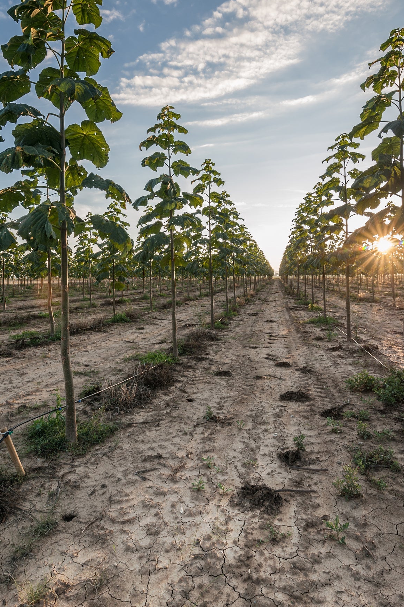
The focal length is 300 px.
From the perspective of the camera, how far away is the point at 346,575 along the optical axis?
3831 mm

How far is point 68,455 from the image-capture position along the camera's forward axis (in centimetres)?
618

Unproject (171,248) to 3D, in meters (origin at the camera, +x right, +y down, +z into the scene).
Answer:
(-1.19, -2.19, 11.29)

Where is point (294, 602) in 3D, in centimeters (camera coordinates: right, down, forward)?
(95, 309, 354)

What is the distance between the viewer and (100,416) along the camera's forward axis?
301 inches

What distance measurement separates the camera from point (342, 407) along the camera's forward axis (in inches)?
319

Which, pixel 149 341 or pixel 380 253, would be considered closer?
pixel 380 253

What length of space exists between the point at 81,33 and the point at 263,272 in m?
67.7

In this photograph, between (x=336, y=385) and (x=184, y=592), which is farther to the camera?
(x=336, y=385)

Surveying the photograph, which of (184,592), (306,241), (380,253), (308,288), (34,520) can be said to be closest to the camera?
(184,592)

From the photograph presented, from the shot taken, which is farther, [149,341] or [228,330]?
[228,330]

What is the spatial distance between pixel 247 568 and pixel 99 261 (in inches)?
830

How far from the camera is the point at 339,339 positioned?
15952 mm

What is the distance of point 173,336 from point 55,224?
747 cm

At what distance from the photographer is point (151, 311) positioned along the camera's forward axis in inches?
1086

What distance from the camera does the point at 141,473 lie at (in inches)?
222

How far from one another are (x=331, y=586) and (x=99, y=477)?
3692 mm

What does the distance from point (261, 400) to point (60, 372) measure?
7002mm

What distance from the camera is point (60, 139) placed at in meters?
5.28

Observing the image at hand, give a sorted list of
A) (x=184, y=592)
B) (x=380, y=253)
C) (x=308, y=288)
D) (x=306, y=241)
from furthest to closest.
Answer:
(x=308, y=288), (x=306, y=241), (x=380, y=253), (x=184, y=592)

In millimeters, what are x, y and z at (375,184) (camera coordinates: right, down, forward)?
(4266, -2968, 7214)

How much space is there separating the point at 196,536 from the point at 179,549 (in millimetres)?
269

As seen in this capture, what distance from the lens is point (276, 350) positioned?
14410 mm
